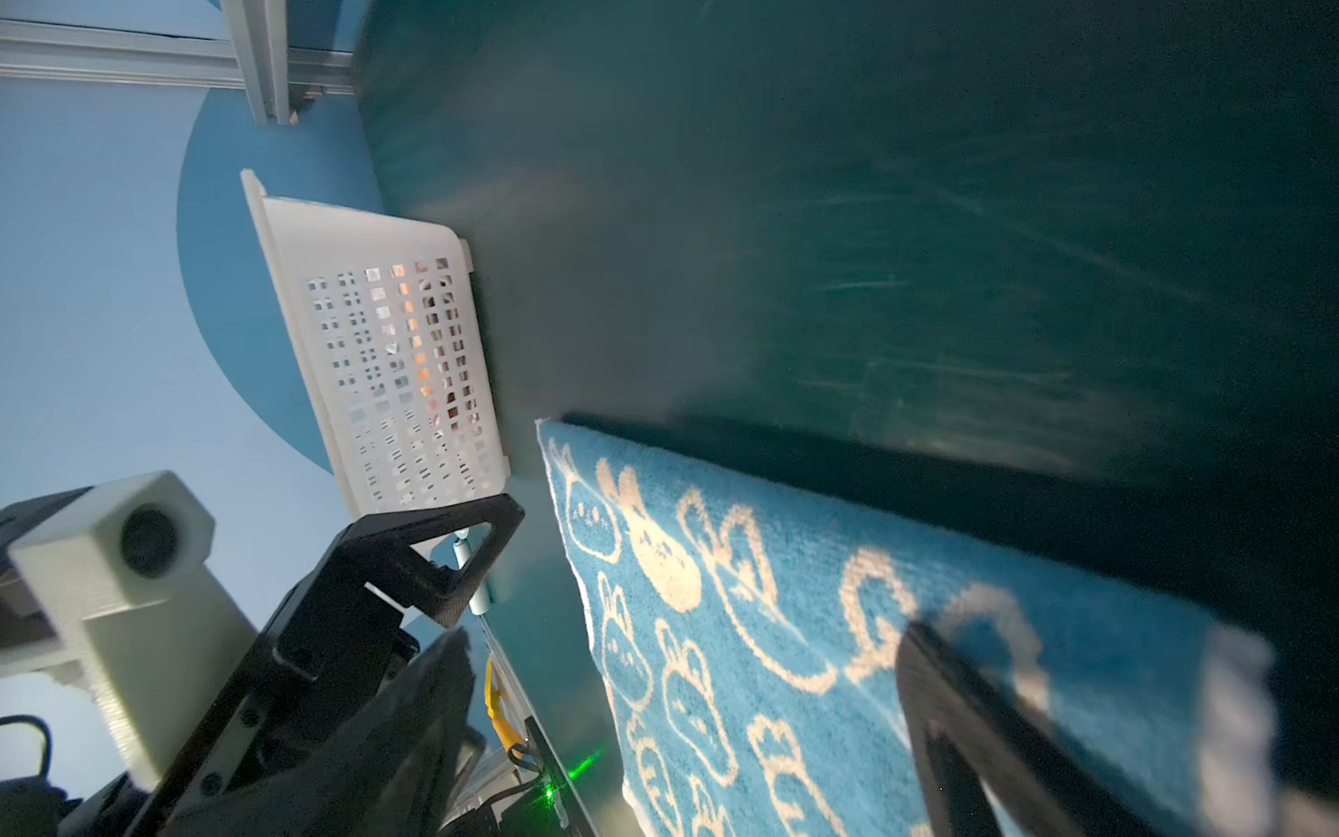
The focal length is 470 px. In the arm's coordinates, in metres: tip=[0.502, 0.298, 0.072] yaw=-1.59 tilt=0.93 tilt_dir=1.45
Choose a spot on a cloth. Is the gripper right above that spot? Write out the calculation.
Cloth: pixel (755, 588)
Going straight down, the gripper lands at: (797, 565)
Offset right in the image ≈ -0.015 m
Offset up in the image ≈ -0.017 m
Image right, in the arm's axes = (cos(yaw), sin(yaw)) = (cos(-1.59), sin(-1.59)) = (-0.019, -1.000)
Image up, in the arm's axes = (-sin(yaw), cos(yaw)) = (1.000, -0.019)
Move = offset right × image right + offset up × image up = -0.015 × (-0.019, -1.000) + (-0.017) × (1.000, -0.019) = (-0.017, 0.015) m
Goal = tip + move = (0.502, 0.298) + (-0.017, 0.015) = (0.485, 0.313) m
Distance to move = √((-0.017)² + 0.015²) = 0.023 m
Lined up (within 0.02 m)? 0.023 ≥ 0.02, so no
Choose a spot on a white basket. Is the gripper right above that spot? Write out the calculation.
White basket: pixel (369, 274)
Going straight down, the gripper lands at: (797, 565)
Offset right in the image ≈ -0.268 m
Offset up in the image ≈ 0.039 m
Image right, in the arm's axes = (cos(yaw), sin(yaw)) = (cos(-1.59), sin(-1.59)) = (-0.019, -1.000)
Image up, in the arm's axes = (-sin(yaw), cos(yaw)) = (1.000, -0.019)
Move = offset right × image right + offset up × image up = -0.268 × (-0.019, -1.000) + 0.039 × (1.000, -0.019) = (0.044, 0.267) m
Goal = tip + move = (0.502, 0.298) + (0.044, 0.267) = (0.546, 0.565) m
Distance to move = √(0.044² + 0.267²) = 0.271 m
Lined up (within 0.02 m)? 0.271 ≥ 0.02, so no
